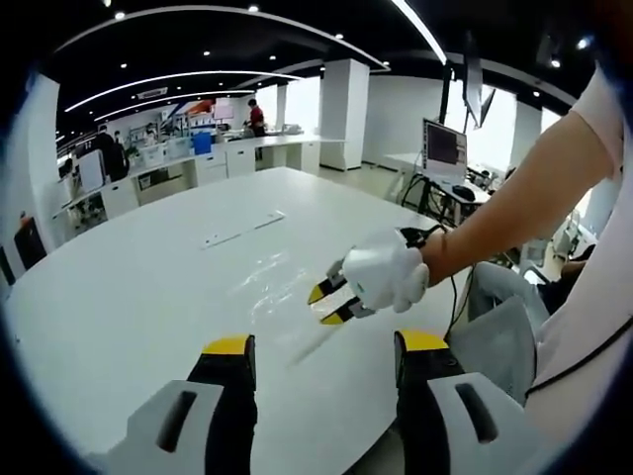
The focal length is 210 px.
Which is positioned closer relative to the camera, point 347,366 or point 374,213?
point 347,366

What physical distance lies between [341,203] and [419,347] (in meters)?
0.768

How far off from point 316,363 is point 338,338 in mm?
61

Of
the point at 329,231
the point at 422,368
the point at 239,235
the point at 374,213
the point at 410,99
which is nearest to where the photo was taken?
the point at 422,368

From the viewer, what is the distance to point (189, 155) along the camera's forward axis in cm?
195.7

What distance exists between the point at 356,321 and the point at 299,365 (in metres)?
0.134

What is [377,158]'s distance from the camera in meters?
4.678

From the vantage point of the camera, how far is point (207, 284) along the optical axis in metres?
0.404

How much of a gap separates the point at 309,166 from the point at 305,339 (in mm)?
3196

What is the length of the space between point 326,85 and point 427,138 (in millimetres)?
3998

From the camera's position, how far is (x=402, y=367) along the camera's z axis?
0.076 meters

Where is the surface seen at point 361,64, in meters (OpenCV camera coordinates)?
(0.815, -3.589, 3.200)

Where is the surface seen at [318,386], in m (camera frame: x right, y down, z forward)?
(-0.005, 0.215, 0.250)

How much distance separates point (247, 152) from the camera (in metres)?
2.378

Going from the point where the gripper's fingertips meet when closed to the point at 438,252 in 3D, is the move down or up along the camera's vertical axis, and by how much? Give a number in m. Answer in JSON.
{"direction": "up", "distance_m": 0.032}

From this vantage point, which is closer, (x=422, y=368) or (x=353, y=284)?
(x=422, y=368)

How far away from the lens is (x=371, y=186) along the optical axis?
347.8 centimetres

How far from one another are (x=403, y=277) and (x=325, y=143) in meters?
4.369

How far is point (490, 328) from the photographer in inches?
9.09

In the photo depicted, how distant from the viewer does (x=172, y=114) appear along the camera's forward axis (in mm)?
4255

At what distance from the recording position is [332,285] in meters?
0.293

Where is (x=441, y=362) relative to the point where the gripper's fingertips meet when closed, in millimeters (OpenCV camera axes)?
(55, 4, -56)

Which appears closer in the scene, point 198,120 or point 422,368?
point 422,368

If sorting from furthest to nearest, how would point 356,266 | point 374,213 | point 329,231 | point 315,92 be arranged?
point 315,92
point 374,213
point 329,231
point 356,266

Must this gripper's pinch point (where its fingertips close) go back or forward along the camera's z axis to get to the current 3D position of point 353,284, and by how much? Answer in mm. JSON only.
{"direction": "forward", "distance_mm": 77}

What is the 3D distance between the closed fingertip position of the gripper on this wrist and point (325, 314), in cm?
26.0

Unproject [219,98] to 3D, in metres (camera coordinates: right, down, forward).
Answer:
(-3.271, -4.418, 4.976)
